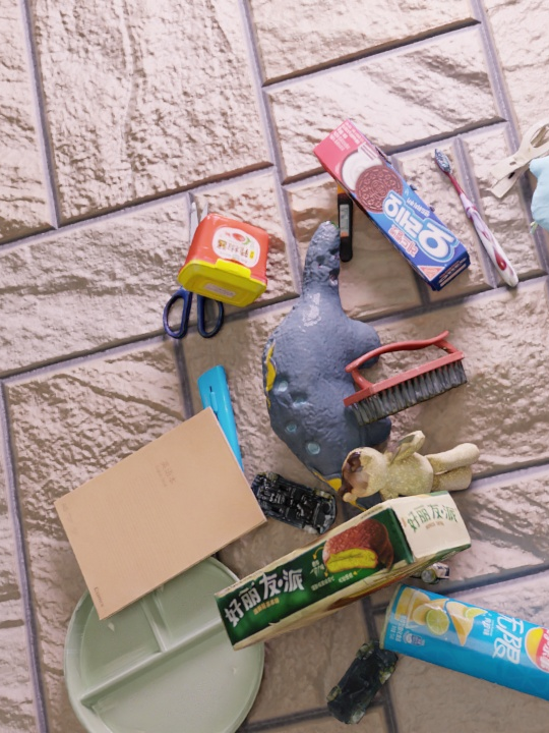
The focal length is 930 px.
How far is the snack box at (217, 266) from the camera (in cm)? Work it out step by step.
Opposite edges: (186, 255), (267, 282)
Actual size ≈ 9.6 cm
Size in the image = sqrt((267 - 186)^2 + (282 - 255)^2) = 85 px
Depth = focal length * actual size / size in the image = 930 * 9.6 / 85 = 105.0 cm
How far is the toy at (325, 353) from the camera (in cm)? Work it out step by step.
Opposite edges: (307, 250), (338, 487)
Actual size ≈ 25.7 cm
Size in the image = sqrt((338 - 307)^2 + (487 - 250)^2) = 239 px
Depth = focal length * actual size / size in the image = 930 * 25.7 / 239 = 100.0 cm
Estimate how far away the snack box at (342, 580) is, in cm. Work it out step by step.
Opposite edges: (221, 620), (459, 509)
Actual size ≈ 25.6 cm
Size in the image = sqrt((459 - 221)^2 + (620 - 509)^2) = 263 px
Depth = focal length * actual size / size in the image = 930 * 25.6 / 263 = 90.5 cm
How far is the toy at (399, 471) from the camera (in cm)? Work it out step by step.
Opposite edges: (341, 473), (479, 455)
Actual size ≈ 14.2 cm
Size in the image = sqrt((479 - 341)^2 + (473 - 455)^2) = 139 px
Depth = focal length * actual size / size in the image = 930 * 14.2 / 139 = 95.0 cm
